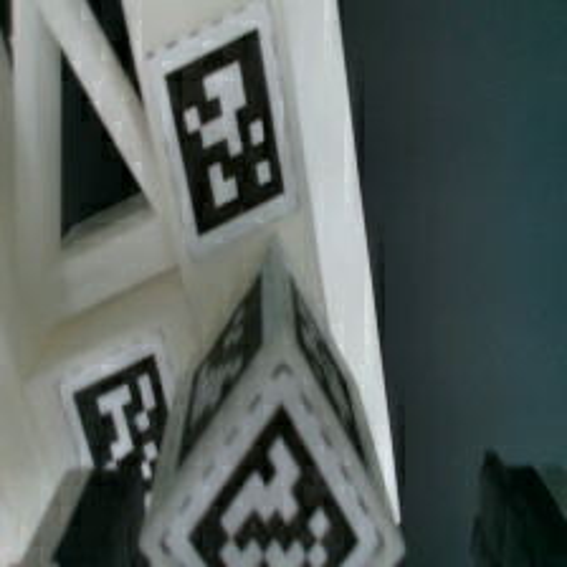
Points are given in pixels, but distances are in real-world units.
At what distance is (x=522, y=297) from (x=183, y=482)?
0.196 m

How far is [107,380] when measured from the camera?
0.325ft

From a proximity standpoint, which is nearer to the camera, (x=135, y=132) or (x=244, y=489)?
(x=244, y=489)

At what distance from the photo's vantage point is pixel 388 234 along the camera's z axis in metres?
0.194

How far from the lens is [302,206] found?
0.306 ft

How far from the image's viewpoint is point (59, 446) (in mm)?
101

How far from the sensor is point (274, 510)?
6.8cm

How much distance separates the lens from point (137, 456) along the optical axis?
0.103 m

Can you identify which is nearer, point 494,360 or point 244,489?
point 244,489

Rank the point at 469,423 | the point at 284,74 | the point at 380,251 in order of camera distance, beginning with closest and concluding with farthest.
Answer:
the point at 284,74 → the point at 380,251 → the point at 469,423

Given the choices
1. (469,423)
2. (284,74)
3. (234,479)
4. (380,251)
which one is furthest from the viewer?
(469,423)

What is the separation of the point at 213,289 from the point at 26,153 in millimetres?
48

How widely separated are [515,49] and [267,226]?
0.465ft

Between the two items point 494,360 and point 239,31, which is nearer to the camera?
point 239,31

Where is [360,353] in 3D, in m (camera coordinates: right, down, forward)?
(0.033, 0.019, 0.181)

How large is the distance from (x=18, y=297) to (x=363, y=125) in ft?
0.449

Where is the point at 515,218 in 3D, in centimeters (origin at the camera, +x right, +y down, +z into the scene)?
(11.1, -1.7, 19.6)

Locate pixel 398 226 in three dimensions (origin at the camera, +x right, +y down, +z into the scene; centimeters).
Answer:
(5.4, -1.4, 19.4)

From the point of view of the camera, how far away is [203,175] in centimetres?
9.0

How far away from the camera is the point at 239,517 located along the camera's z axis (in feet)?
0.222

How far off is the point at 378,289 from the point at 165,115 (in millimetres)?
134

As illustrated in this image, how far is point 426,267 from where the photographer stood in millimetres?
199

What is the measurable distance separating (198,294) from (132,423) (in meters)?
0.027
